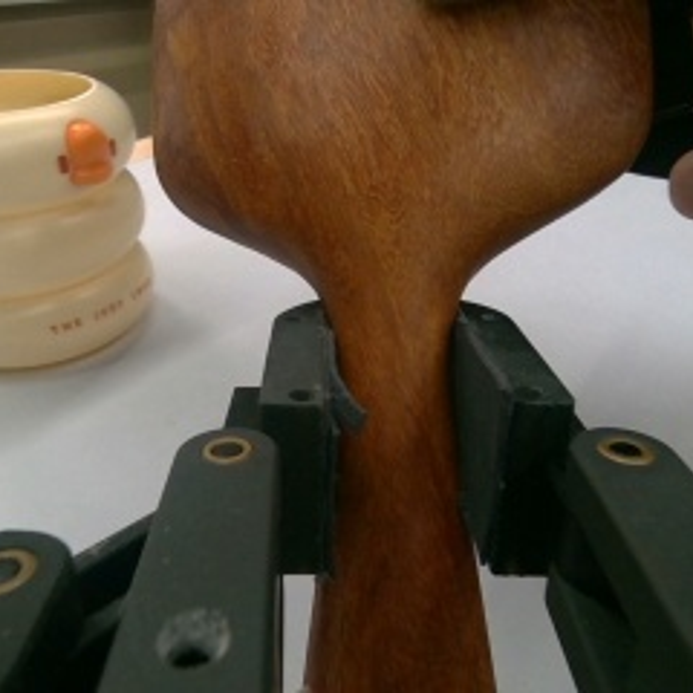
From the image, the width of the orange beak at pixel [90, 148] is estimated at 0.016 m.
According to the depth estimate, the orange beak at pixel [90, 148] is 0.218 m from the camera.
